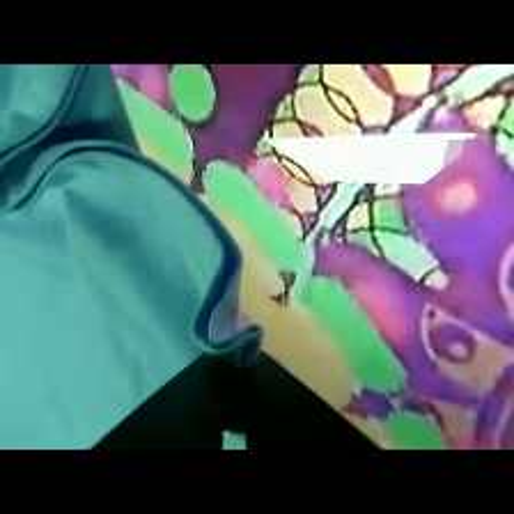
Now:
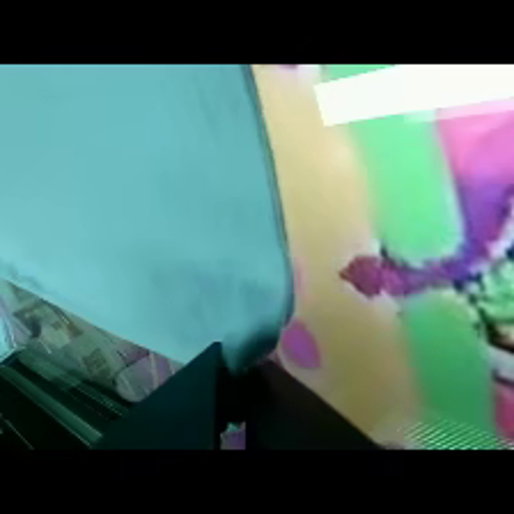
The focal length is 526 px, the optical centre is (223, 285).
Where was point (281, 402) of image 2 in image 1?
on the gripper
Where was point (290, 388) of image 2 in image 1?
on the gripper
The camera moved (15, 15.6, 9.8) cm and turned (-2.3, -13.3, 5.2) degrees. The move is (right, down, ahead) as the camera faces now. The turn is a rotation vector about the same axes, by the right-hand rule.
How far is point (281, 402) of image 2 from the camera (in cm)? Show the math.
Match in image 1: it moves with the camera, so can't triangulate
Estimated depth ≈ 14.0 cm
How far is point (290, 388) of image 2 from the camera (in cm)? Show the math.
Match in image 1: it moves with the camera, so can't triangulate
Estimated depth ≈ 15.0 cm
